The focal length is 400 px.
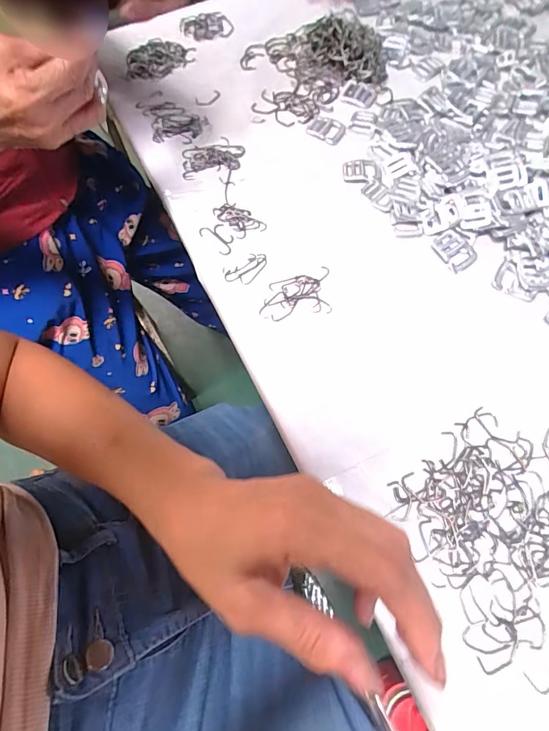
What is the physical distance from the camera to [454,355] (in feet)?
1.266

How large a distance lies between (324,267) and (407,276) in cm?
8.8

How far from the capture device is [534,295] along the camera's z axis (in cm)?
41.2

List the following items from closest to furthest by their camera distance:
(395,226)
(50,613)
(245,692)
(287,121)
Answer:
(50,613), (245,692), (395,226), (287,121)

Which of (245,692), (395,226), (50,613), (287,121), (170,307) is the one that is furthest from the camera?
(170,307)

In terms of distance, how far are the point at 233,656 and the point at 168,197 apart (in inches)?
18.80

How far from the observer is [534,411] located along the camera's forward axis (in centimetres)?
36.4

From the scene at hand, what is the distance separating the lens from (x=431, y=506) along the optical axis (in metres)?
0.333

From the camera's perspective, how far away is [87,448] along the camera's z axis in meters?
0.237

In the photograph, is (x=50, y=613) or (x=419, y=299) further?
(x=419, y=299)

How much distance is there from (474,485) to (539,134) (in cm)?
42.0

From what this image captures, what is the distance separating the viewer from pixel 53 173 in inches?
20.25

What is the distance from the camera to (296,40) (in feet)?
2.016

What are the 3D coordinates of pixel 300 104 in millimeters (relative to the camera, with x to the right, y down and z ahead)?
(35, -346, 535)

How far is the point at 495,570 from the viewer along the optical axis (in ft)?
1.035

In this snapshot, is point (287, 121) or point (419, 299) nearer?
point (419, 299)

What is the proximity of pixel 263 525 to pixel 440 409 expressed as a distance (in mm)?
254

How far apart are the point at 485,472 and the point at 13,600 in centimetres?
35.6

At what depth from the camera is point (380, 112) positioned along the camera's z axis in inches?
20.75

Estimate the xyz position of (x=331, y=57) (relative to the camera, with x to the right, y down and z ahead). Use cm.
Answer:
(7.9, -43.2, 56.6)

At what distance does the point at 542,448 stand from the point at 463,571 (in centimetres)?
12.8

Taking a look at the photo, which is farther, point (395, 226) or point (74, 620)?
point (395, 226)

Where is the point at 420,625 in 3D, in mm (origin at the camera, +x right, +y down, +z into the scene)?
(52, 92, 143)
